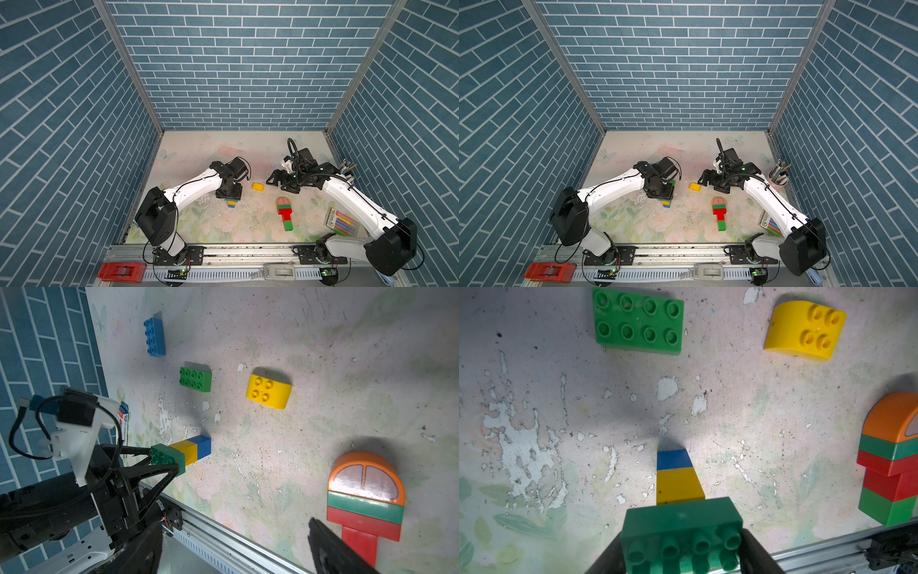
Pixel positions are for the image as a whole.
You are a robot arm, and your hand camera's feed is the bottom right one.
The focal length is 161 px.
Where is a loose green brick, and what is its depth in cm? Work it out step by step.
Location: (637, 322)
Edge pixels: (593, 315), (682, 328)
Size in the image = sqrt((682 - 593)^2 + (328 - 315)^2) = 90 px
Physical size ≈ 6.2 cm
Depth = focal length * physical size / size in the image = 161 * 6.2 / 90 = 11.1 cm
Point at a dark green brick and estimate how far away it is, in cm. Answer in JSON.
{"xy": [683, 520], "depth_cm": 8.0}
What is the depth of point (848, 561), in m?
0.267
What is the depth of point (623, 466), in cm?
17.0
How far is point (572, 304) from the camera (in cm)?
12.2
